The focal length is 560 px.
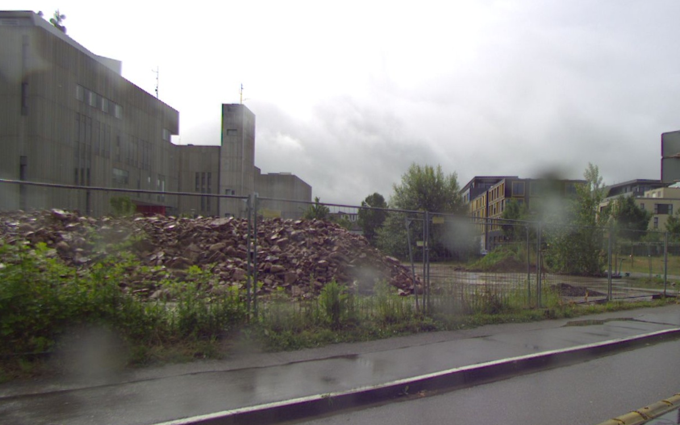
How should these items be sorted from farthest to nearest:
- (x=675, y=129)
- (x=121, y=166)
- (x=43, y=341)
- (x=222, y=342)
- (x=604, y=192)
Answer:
(x=121, y=166)
(x=604, y=192)
(x=675, y=129)
(x=222, y=342)
(x=43, y=341)

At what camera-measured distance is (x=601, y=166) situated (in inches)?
1239

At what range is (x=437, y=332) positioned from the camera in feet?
29.9

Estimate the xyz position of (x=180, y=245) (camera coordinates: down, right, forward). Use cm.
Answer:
(92, -443, 1619)

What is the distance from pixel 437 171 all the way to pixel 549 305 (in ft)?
126

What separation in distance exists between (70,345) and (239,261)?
8.69 m

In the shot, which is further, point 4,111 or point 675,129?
point 4,111

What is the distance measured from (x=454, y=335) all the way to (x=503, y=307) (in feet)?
9.20

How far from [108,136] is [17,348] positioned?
78539 mm

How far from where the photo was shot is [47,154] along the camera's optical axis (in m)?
66.1

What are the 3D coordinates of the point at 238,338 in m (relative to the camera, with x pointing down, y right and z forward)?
(1.63, -1.35, 7.59)

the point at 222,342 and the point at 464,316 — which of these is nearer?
the point at 222,342

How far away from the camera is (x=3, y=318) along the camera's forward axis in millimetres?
6330

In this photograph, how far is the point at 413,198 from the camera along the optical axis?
51.8 meters

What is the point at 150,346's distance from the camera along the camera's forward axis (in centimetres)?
692

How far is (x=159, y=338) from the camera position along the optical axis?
713cm

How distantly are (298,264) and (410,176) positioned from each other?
37334 millimetres

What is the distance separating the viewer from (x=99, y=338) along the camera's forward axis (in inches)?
268

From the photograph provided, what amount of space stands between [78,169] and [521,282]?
70193 millimetres

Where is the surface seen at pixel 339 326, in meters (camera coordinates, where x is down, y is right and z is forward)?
(1.70, 0.00, 8.66)

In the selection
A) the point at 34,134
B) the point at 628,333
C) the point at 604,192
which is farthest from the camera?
the point at 34,134

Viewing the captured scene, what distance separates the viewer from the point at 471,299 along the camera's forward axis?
10.8 metres

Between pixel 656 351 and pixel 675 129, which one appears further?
pixel 675 129
